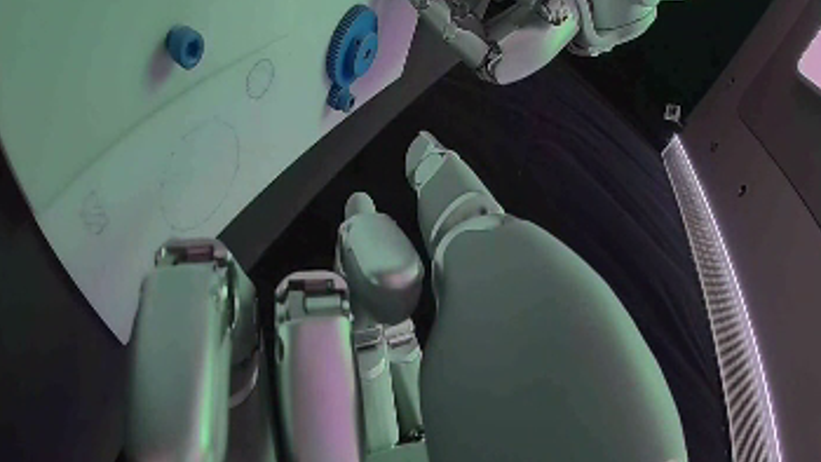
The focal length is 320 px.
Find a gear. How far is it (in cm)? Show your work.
Location: (350, 50)
Endpoints: (334, 85), (372, 10)
Size in pixels = √((372 - 334)² + (85 - 10)²) = 84 px
Physical size ≈ 6.2 cm
Distance from the camera = focal length × physical size / size in pixels = 320 × 6.2 / 84 = 23.6 cm
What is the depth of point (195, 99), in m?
0.129
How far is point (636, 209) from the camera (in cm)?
162.2
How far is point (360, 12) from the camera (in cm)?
22.5
